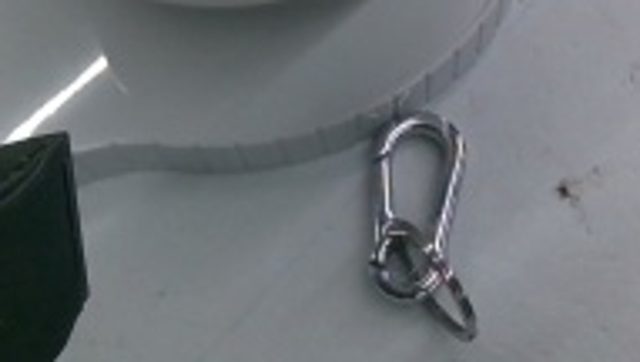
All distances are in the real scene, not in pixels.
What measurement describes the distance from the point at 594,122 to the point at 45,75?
14.4cm

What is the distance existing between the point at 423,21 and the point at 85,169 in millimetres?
95

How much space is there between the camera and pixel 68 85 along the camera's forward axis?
0.19m

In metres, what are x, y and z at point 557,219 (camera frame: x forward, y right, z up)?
(0.178, 0.059, -0.009)

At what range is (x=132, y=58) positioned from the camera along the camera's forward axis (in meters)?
0.19

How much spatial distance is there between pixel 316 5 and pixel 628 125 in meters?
0.09

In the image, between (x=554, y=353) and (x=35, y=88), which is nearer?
(x=554, y=353)

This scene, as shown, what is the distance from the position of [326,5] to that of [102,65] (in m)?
0.06

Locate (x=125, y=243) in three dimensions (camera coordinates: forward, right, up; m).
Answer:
(0.187, -0.049, -0.015)

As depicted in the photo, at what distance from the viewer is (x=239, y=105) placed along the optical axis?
18.3 cm

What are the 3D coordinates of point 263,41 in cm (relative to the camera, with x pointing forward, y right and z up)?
(18.8, -1.5, 3.6)

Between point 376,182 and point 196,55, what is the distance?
57mm

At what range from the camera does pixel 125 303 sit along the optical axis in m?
0.18

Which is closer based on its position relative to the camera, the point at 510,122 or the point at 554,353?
the point at 554,353

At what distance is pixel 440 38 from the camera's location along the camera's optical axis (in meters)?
0.18

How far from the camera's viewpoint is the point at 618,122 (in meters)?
0.18

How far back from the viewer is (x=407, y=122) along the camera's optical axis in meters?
0.19

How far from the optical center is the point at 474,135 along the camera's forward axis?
0.19 m

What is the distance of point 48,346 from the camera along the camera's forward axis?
0.279 feet

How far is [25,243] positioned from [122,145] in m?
0.11
